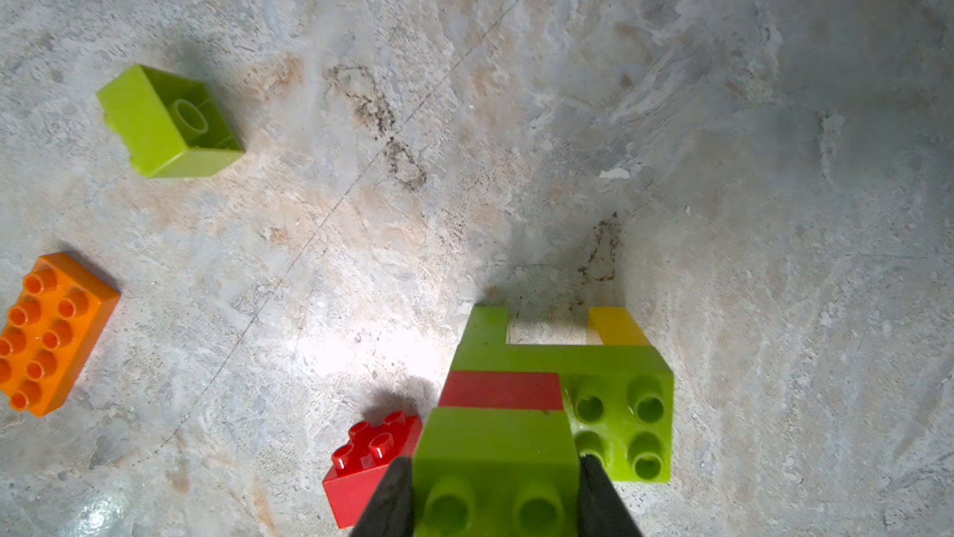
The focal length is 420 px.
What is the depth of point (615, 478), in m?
0.127
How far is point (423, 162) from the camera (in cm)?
17.2
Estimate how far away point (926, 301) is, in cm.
17.4
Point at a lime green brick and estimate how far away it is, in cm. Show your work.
Position in the image: (163, 114)
Opposite edges: (127, 147), (210, 97)
Size in pixels = sqrt((210 - 127)^2 + (147 - 97)^2) = 97 px
Physical size ≈ 3.4 cm
Depth = focal length * physical size / size in pixels = 420 * 3.4 / 97 = 14.7 cm
